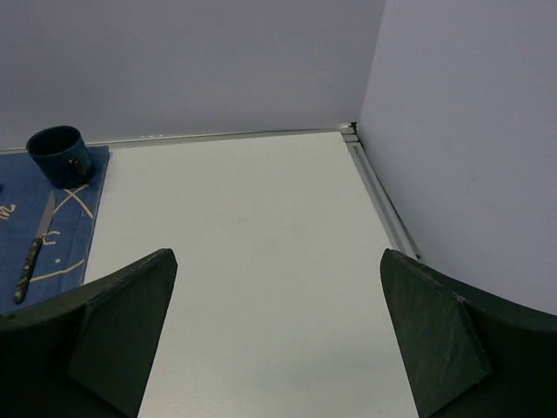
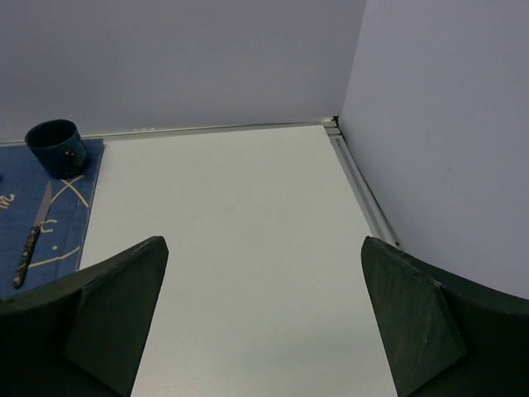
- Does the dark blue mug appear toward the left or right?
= left
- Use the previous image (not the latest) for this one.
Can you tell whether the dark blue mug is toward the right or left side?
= left
